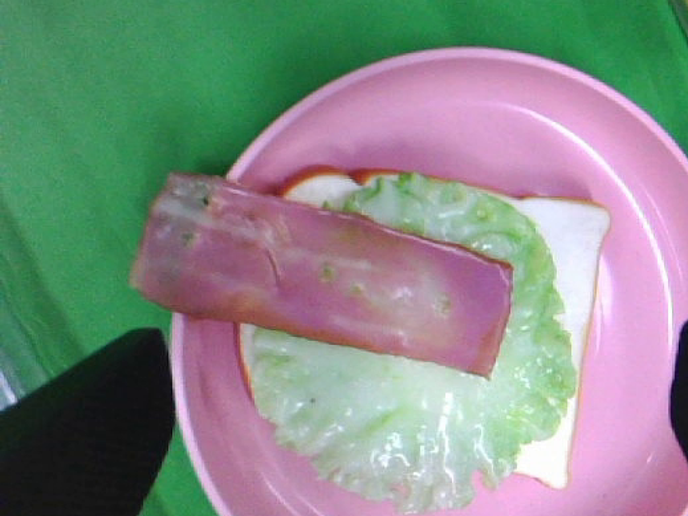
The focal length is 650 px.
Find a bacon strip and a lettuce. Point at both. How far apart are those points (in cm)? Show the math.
Bacon strip: at (325, 275), depth ≈ 21.9 cm
Lettuce: at (424, 419), depth ≈ 23.2 cm
Gap in the image plane ≈ 6.2 cm
Depth gap = 23.2 − 21.9 = 1.3 cm
Total distance = √(gap in the image plane² + depth gap²) = √(6.2² + 1.3²) = 6.3 cm
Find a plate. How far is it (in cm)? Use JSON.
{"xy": [650, 189], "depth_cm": 26.1}
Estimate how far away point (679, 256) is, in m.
0.265
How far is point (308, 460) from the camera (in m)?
0.242
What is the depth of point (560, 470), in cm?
24.7
